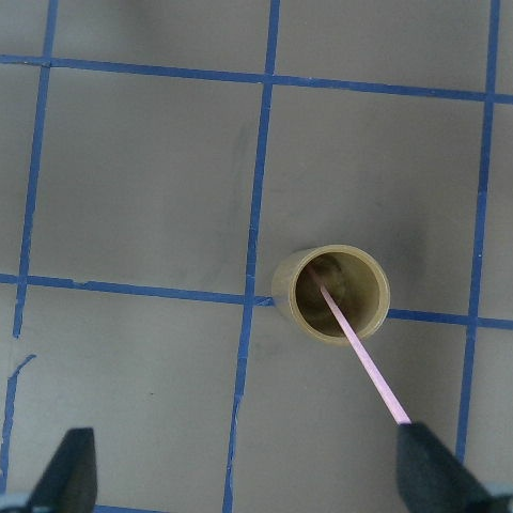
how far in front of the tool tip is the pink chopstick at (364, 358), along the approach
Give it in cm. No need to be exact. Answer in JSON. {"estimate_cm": 21}
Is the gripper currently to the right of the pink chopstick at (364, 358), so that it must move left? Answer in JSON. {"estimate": false}
